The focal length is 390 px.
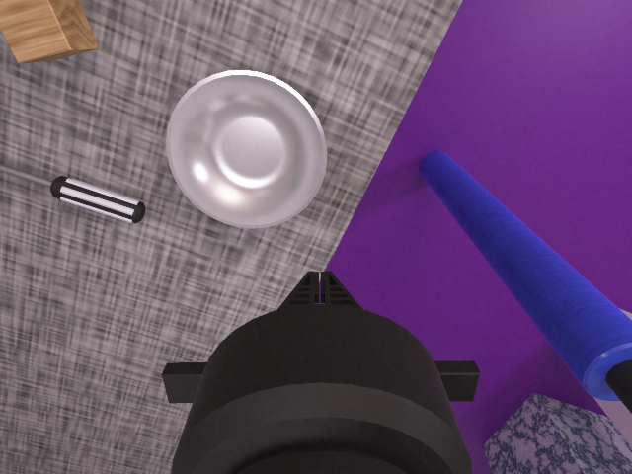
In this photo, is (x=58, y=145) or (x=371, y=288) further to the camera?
(x=371, y=288)

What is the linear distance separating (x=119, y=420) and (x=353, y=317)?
0.51 metres

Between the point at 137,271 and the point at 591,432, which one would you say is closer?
the point at 137,271

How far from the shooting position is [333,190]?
0.35 meters

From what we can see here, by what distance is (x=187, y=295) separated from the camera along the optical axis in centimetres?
40.1

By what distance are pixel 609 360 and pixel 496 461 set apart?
1.47 m

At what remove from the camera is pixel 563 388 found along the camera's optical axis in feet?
5.01

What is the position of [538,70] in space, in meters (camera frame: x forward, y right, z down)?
(0.995, 0.572, -0.427)

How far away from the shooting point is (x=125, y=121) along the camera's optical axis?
320 mm

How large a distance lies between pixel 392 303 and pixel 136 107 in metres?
1.15

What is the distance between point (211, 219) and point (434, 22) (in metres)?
0.25

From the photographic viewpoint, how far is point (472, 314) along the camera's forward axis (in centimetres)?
135.7

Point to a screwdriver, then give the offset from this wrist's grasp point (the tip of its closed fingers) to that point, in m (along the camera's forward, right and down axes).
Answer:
(87, 196), offset (0.146, -0.195, -0.053)

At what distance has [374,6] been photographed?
0.28 meters

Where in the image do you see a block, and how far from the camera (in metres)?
(45, 29), 0.254 metres

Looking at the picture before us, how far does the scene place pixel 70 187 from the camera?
32.8 centimetres

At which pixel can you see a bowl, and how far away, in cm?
[246, 149], 32.7 cm

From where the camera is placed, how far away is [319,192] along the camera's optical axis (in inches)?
13.73

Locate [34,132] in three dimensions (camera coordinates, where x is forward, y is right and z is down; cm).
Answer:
(32.4, -23.6, -8.7)

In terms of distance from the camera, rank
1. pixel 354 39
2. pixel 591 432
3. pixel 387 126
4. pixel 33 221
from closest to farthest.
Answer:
pixel 354 39 < pixel 387 126 < pixel 33 221 < pixel 591 432
